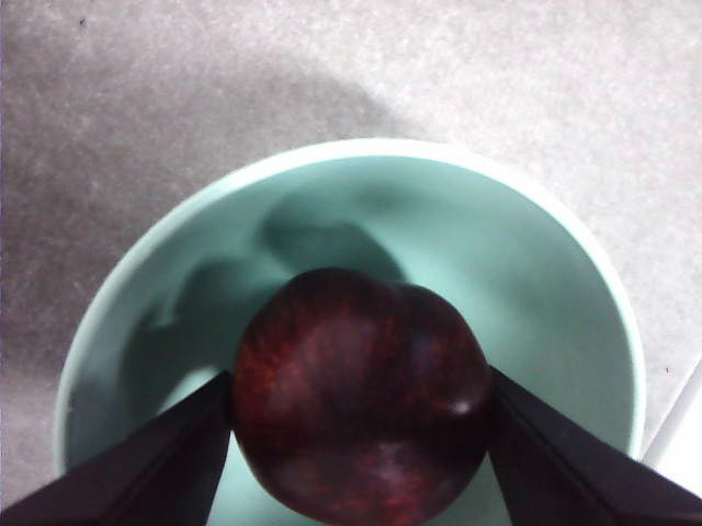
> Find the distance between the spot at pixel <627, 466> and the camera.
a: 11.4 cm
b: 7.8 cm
b
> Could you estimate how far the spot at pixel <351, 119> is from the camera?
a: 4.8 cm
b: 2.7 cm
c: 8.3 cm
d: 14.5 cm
d
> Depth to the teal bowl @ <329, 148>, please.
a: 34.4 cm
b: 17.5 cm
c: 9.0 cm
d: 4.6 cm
c
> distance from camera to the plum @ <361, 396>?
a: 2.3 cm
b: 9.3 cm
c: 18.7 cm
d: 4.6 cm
b
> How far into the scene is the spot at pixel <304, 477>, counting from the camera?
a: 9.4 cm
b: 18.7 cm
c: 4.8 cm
a
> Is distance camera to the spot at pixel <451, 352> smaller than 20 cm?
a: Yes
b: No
a
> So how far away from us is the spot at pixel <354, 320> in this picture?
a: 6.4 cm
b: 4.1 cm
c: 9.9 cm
c
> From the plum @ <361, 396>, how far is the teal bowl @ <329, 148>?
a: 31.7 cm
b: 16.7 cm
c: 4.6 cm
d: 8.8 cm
c
